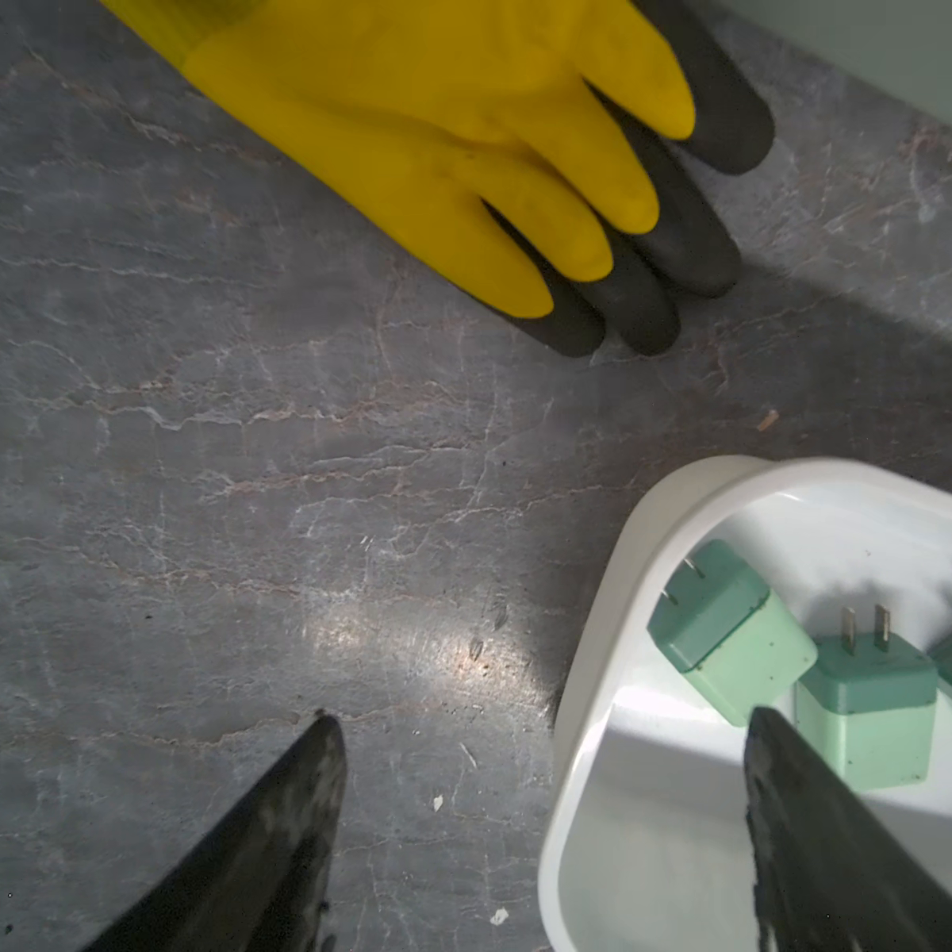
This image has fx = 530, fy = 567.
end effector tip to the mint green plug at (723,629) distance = 10.5 cm
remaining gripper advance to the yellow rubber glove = 11.5 cm
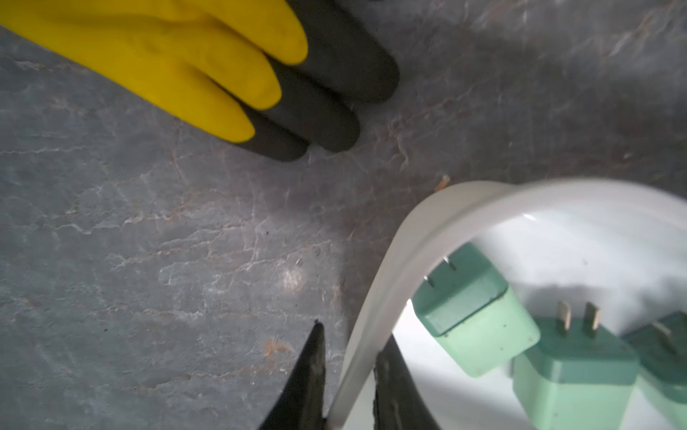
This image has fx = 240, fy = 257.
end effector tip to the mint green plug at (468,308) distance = 5.4 cm
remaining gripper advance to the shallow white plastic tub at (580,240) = 3.6 cm
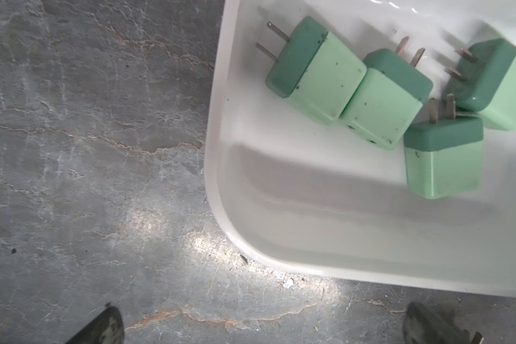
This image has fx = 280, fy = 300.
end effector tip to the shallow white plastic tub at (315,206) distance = 11.9 cm
